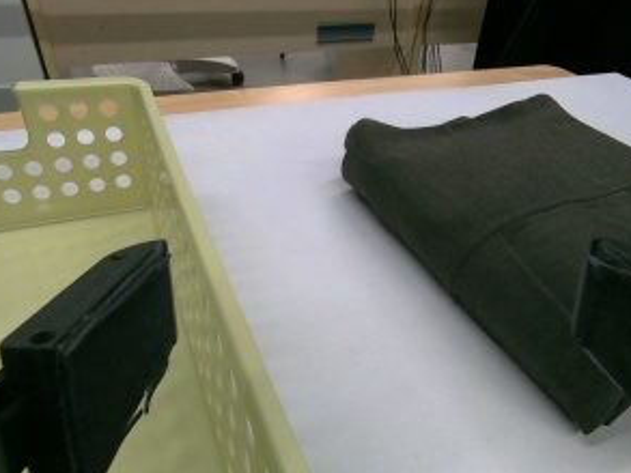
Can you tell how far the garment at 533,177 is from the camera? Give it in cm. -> The camera is separated from the garment at 533,177 by 27.5 cm.
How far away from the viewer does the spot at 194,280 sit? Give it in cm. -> The depth of the spot at 194,280 is 16.9 cm.
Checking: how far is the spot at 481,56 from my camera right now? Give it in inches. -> The distance from the camera to the spot at 481,56 is 58.2 in.
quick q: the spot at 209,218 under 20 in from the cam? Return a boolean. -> True
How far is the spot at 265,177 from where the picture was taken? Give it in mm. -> In camera coordinates, the spot at 265,177 has a depth of 347 mm.
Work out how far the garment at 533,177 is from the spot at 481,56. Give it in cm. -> The spot at 481,56 lies at a distance from the garment at 533,177 of about 138.1 cm.
